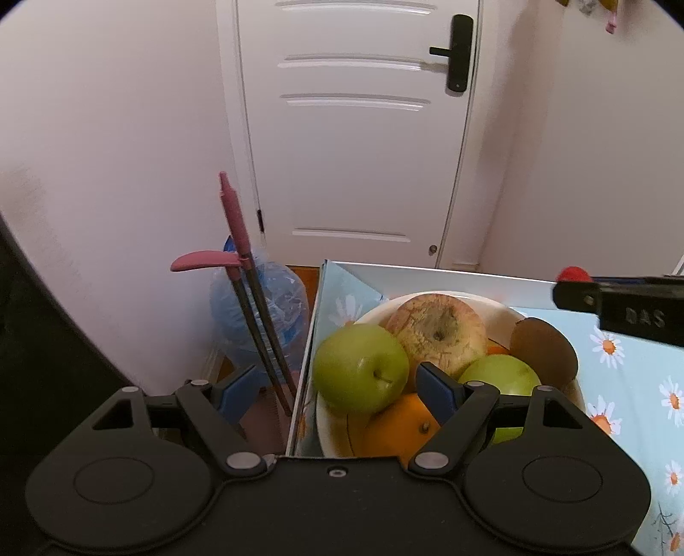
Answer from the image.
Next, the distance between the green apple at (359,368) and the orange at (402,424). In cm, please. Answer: Approximately 4.0 centimeters.
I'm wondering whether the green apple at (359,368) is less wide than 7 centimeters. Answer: Yes.
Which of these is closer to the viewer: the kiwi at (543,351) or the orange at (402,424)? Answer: The orange.
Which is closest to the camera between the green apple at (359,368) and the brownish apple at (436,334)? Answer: The green apple.
